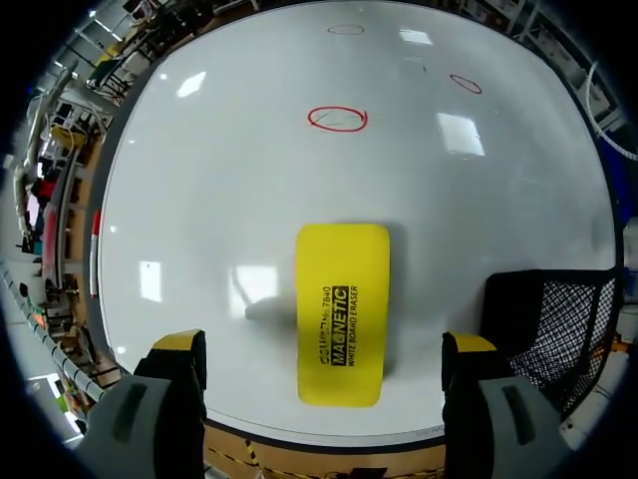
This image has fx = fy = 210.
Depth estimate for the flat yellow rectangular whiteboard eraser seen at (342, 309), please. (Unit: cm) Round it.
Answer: 10 cm
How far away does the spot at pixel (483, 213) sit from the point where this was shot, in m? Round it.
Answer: 0.12 m
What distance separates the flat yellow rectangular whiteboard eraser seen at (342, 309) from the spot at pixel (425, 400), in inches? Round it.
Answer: 4 in
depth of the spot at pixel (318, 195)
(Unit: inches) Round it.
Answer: 5 in
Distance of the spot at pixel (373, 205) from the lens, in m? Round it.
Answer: 0.13 m
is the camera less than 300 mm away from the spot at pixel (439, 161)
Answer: yes
